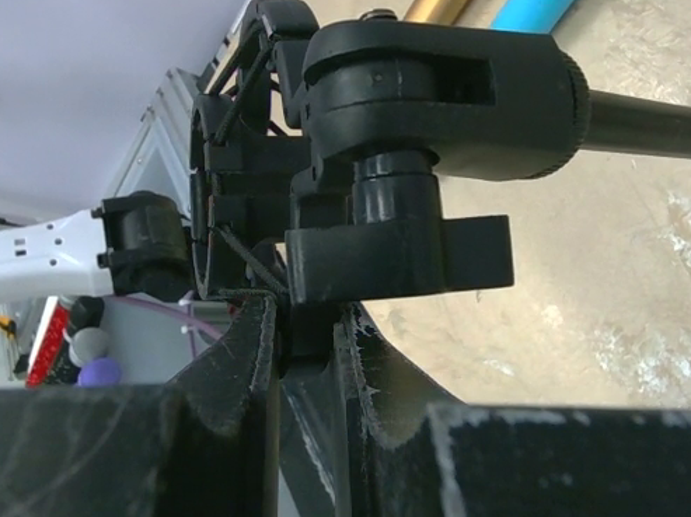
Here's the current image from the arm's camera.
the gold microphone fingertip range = 35 centimetres.
